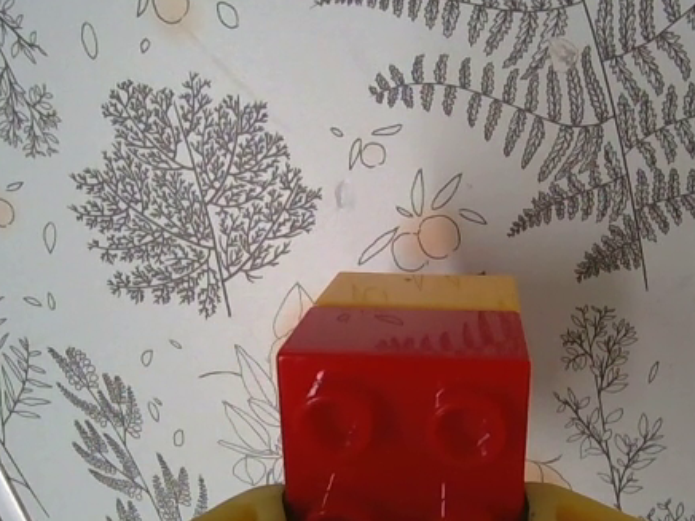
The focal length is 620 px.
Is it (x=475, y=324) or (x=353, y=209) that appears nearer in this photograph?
(x=475, y=324)

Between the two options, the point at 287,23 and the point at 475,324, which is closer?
the point at 475,324

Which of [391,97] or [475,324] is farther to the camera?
[391,97]

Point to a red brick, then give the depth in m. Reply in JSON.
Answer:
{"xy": [407, 445], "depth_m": 0.081}

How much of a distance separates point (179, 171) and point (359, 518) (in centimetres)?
10.3

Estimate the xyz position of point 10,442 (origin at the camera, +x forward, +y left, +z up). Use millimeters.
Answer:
(189, 99, -54)

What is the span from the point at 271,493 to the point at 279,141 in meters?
0.087

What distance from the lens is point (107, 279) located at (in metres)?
0.169

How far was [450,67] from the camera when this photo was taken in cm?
13.8

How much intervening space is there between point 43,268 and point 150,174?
0.042 m

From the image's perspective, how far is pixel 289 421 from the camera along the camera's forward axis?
8.4 centimetres

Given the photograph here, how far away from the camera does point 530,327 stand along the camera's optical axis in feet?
0.488

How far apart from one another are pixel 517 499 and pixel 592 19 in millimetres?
101

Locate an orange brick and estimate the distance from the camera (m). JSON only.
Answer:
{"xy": [418, 290], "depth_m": 0.107}

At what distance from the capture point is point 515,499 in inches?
3.15

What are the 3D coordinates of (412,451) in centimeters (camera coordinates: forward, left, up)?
(8.1, -0.9, -2.5)

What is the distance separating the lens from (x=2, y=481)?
0.637ft

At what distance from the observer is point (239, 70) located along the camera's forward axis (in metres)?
0.148

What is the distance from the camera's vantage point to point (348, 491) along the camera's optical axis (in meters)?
0.083
